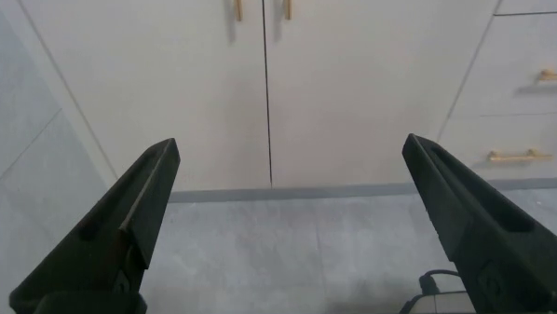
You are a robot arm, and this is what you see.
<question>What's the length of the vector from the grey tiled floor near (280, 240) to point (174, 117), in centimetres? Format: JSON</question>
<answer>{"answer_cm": 45.3}</answer>
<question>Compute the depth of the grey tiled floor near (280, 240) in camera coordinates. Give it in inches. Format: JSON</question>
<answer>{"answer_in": 34.3}</answer>
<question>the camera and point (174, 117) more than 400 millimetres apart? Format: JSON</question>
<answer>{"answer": true}</answer>
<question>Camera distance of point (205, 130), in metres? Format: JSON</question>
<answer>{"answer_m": 0.709}</answer>
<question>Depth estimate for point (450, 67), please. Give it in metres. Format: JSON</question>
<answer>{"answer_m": 0.632}</answer>
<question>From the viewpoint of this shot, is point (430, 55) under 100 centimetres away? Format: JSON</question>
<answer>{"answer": true}</answer>
